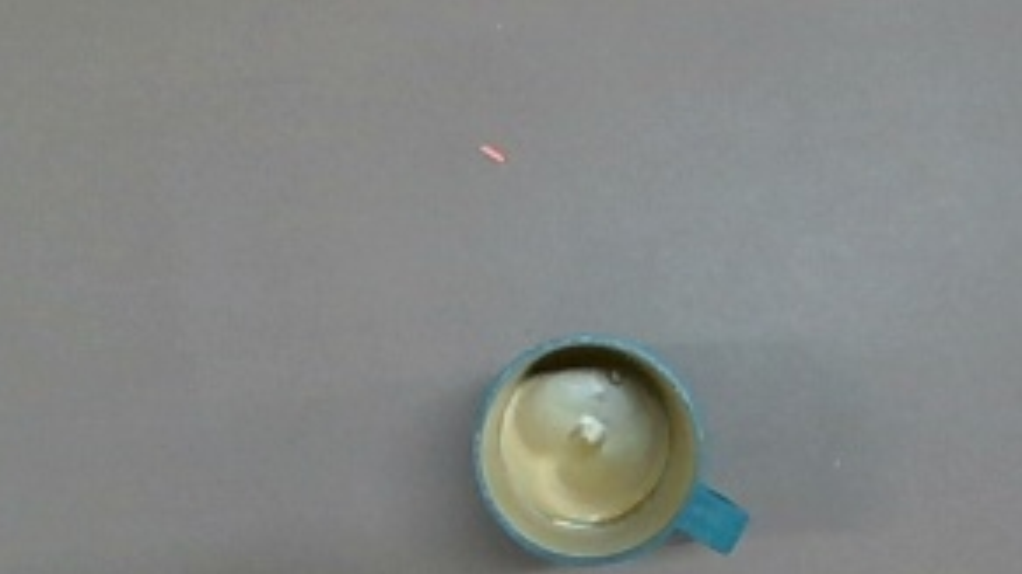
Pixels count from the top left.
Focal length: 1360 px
To set a sponge in the opposite half of the image from the handle, should the robot put it in the right or left half?
Options: right | left
-> left
If each half of the frame held a separate inventory, which half's inventory, right or left, would contain the handle?
Options: left | right
-> right
